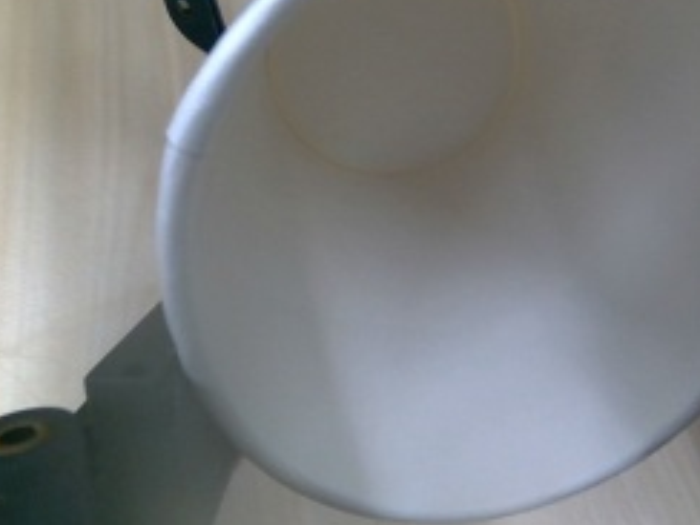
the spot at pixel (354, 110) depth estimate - 133 mm
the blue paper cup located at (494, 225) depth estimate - 122 mm
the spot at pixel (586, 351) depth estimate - 93 mm
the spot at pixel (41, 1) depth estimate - 266 mm
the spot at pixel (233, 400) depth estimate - 73 mm
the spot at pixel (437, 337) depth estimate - 102 mm
